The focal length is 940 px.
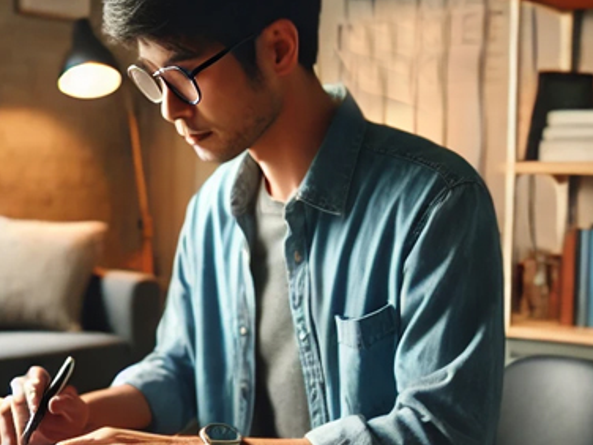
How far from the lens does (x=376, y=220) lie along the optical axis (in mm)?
1265

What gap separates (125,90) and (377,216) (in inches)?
130

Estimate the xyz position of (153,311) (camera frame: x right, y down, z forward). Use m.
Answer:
(-0.54, 0.34, 3.50)

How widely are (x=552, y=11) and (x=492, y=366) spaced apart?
2114 millimetres

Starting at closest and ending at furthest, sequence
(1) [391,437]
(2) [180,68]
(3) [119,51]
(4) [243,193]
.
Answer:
(1) [391,437] → (2) [180,68] → (4) [243,193] → (3) [119,51]

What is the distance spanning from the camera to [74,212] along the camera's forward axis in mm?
4290

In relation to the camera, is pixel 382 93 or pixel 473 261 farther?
pixel 382 93

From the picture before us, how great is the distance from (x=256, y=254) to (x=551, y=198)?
1.87 metres

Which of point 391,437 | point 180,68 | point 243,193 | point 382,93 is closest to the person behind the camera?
point 391,437

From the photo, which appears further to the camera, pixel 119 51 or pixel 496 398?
pixel 119 51

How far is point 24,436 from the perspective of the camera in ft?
3.52

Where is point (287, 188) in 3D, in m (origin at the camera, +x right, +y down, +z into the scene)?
(-0.01, -0.05, 1.42)

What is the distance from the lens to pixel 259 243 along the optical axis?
143 cm

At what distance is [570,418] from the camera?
4.30ft

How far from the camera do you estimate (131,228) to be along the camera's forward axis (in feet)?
14.9

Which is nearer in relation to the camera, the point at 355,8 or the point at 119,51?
the point at 355,8

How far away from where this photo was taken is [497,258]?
1197 millimetres

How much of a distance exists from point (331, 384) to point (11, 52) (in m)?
3.15

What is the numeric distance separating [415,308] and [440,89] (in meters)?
2.31

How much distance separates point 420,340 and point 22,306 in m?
2.49

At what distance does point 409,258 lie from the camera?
1187 mm

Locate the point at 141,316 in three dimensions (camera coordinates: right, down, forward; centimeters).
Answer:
(-57, 35, 344)

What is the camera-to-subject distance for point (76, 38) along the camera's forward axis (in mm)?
3418
